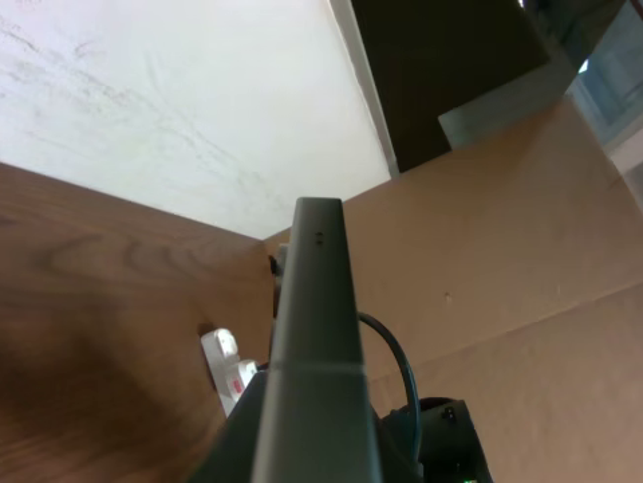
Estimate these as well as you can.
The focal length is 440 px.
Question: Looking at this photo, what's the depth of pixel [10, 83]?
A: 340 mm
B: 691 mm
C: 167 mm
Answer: A

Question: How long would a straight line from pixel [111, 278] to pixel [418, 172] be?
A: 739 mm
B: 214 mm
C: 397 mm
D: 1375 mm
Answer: A

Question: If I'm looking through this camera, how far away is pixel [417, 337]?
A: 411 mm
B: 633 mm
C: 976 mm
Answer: C

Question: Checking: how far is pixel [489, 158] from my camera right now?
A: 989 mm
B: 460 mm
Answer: A

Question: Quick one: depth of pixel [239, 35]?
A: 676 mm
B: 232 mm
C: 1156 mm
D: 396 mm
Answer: D

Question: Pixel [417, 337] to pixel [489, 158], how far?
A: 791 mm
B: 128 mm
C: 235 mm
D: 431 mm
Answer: D

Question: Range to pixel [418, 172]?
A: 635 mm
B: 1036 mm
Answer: B

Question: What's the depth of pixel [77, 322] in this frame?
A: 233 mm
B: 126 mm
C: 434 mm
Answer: C

